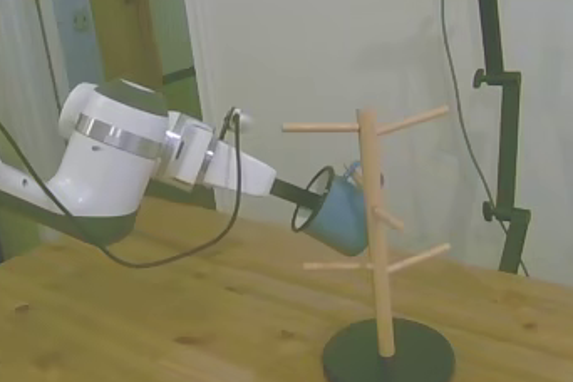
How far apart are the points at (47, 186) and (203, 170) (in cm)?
17.2
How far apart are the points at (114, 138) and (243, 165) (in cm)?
14.4
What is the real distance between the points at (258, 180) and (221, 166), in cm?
4.3
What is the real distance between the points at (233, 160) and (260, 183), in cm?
3.9
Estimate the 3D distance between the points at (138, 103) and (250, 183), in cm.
15.1
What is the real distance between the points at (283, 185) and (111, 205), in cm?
22.4
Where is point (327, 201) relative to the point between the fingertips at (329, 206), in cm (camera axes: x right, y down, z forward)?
-0.3, -0.7, -0.8
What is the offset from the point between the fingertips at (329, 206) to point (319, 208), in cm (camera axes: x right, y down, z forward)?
-1.4, 0.1, -1.1
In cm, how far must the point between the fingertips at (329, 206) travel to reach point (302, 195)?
4.2
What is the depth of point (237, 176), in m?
0.72
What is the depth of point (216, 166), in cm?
72.5
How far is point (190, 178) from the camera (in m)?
0.73
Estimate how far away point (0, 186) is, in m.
0.60
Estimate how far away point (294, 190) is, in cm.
80.8
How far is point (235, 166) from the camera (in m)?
0.72
